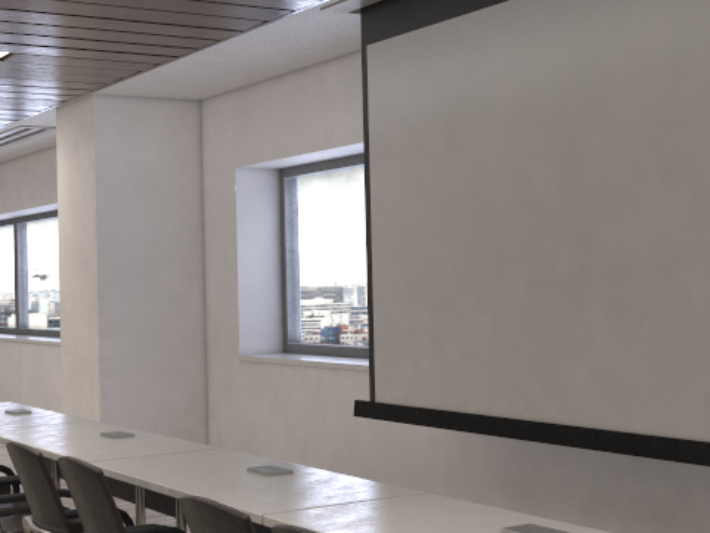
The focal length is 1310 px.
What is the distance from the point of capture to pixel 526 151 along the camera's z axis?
5.88 m

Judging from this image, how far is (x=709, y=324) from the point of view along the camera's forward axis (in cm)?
492

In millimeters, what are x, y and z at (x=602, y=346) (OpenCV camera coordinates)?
(1042, 335, 5446)

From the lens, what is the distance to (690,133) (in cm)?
499

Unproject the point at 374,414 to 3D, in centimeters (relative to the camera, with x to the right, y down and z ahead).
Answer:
(11, 79, 704)

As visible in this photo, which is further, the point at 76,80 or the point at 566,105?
the point at 76,80

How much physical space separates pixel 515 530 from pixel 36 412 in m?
4.46

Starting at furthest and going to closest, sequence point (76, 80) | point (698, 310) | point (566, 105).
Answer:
point (76, 80) → point (566, 105) → point (698, 310)

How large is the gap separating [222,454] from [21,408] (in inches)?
107

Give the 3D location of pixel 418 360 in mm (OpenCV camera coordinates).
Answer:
(326, 482, 6678)

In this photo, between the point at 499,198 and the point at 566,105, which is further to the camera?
the point at 499,198

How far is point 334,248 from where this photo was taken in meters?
9.57

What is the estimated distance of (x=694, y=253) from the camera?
498 centimetres

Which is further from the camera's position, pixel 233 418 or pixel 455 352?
pixel 233 418

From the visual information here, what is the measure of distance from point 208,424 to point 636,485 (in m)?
4.97

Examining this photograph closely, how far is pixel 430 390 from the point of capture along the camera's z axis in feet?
21.6

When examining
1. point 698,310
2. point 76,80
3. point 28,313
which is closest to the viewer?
point 698,310

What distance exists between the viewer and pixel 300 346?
32.6 ft

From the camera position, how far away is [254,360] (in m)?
9.74

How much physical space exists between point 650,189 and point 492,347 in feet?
4.22

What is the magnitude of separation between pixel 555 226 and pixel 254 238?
4.66 m

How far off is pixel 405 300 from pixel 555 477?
3.95 ft

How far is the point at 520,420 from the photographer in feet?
19.5
